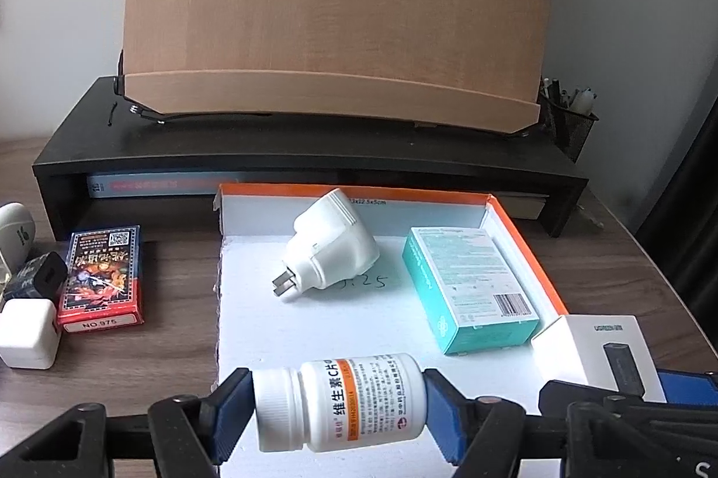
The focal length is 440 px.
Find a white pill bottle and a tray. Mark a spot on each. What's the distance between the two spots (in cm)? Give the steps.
White pill bottle: at (340, 402), depth: about 12.8 cm
Tray: at (252, 324), depth: about 28.2 cm
Gap in the image plane: about 5.7 cm
Depth gap = 28.2 - 12.8 = 15.4 cm
Straight-line distance = sqrt(gap in the image plane^2 + depth gap^2) = sqrt(5.7^2 + 15.4^2) = 16.4 cm
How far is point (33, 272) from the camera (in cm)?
23.8
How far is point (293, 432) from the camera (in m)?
0.13
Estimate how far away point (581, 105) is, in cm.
45.0
